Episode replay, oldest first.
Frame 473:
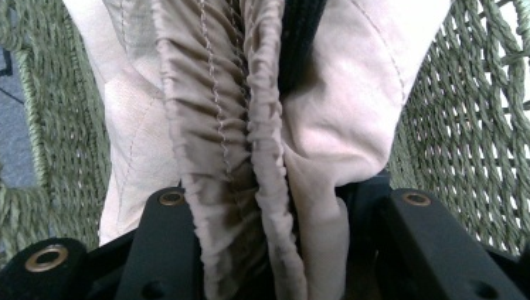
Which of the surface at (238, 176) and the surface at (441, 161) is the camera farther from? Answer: The surface at (441, 161)
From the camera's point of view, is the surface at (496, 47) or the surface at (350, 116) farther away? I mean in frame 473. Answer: The surface at (496, 47)
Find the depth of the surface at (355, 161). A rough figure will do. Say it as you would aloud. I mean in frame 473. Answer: Seventy-three millimetres
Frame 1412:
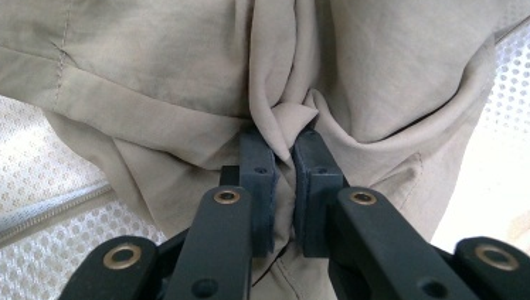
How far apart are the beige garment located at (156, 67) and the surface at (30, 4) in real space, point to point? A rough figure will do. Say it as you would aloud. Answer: Thirty-five millimetres
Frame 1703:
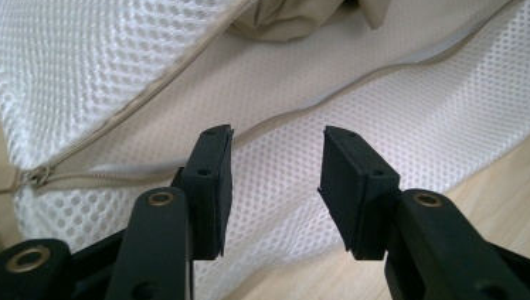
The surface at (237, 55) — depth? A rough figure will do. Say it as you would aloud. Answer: One hundred seventy-three millimetres
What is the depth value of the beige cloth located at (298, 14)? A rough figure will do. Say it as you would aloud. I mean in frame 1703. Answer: One hundred sixty-nine millimetres
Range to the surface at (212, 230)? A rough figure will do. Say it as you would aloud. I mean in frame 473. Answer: Sixty-five millimetres
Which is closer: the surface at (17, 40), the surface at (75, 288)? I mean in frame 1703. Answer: The surface at (75, 288)
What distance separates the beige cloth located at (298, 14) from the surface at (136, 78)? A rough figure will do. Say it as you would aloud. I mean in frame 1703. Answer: Ninety-seven millimetres
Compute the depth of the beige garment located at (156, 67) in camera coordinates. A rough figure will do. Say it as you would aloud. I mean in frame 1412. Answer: Seventy-nine millimetres
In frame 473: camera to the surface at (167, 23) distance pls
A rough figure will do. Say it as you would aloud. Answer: Sixty-four millimetres
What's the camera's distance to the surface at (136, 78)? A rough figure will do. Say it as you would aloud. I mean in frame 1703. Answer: One hundred nineteen millimetres
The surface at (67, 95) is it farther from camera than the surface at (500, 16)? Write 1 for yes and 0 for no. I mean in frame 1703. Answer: 0
